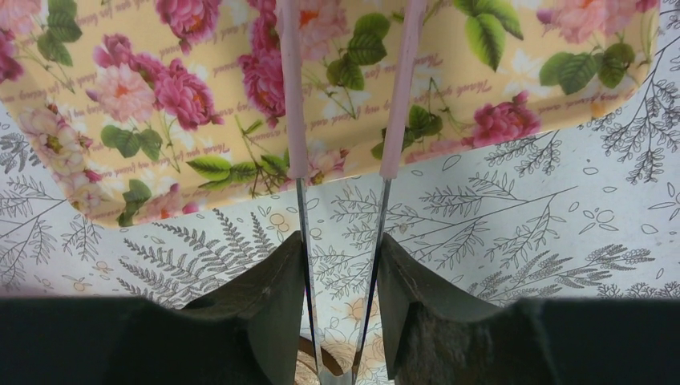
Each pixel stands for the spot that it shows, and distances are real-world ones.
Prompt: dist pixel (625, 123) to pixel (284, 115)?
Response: about 163 millimetres

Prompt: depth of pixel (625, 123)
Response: about 161 millimetres

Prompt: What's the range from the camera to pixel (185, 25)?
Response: about 161 millimetres

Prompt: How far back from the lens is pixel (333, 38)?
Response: about 156 millimetres

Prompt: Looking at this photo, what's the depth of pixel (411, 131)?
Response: about 171 millimetres

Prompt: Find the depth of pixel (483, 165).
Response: about 178 millimetres

